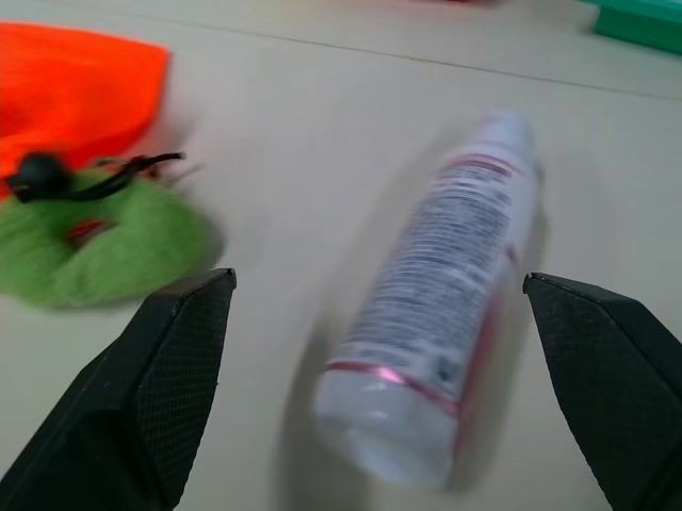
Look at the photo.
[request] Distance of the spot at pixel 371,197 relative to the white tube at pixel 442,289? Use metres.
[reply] 0.070 metres or so.
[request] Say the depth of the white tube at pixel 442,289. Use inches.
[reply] 4.5 inches from the camera.
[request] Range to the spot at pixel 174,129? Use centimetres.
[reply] Roughly 21.7 centimetres.
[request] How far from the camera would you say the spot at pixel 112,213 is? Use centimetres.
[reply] Approximately 15.3 centimetres.
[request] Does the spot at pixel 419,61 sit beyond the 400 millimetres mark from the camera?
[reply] Nope.
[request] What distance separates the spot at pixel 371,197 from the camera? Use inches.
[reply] Somewhere near 6.9 inches.
